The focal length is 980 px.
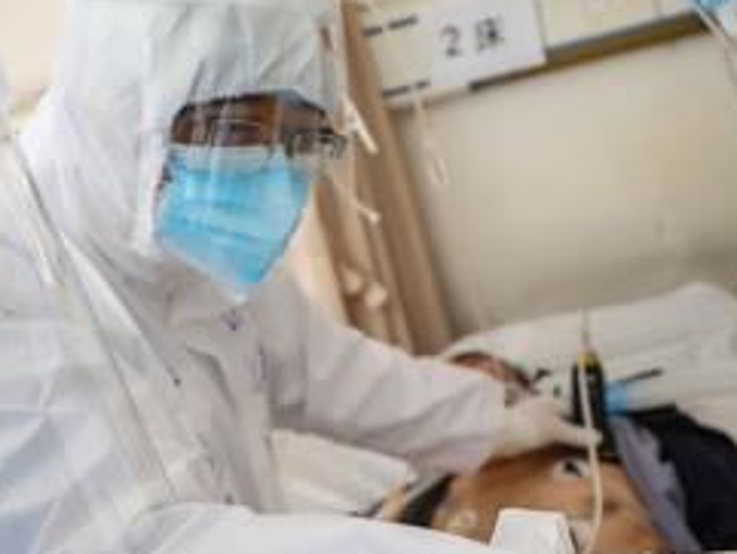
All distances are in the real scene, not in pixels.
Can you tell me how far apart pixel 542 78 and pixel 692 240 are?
51cm

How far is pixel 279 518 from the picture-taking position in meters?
0.83

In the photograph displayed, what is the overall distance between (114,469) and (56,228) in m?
0.39

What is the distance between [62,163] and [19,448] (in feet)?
1.54

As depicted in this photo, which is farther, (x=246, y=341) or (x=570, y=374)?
(x=570, y=374)

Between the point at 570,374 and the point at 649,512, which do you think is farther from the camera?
the point at 570,374

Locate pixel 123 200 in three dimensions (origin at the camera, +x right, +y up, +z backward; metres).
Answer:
(-0.29, 0.09, -1.19)

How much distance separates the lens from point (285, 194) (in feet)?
3.85

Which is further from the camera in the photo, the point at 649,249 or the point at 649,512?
the point at 649,249

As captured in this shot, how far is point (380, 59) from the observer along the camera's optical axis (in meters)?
2.13

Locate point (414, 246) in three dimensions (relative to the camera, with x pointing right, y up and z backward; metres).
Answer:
(0.10, 0.06, -2.17)

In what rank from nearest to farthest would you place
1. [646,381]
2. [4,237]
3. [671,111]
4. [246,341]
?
[4,237] → [246,341] → [646,381] → [671,111]

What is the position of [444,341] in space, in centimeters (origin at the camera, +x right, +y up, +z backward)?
(17, -15, -226)

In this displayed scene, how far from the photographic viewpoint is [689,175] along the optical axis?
221 centimetres

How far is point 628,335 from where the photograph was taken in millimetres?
2053

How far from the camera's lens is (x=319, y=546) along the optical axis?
30.7 inches

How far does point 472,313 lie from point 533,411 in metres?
0.67

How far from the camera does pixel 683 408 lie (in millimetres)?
1750

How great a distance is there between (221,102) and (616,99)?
1.25 metres

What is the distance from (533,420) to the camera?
5.44ft

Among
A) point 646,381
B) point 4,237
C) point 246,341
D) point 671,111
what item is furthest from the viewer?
point 671,111

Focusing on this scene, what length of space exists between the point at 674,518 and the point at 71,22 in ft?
3.57

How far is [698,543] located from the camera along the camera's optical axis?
1.45m
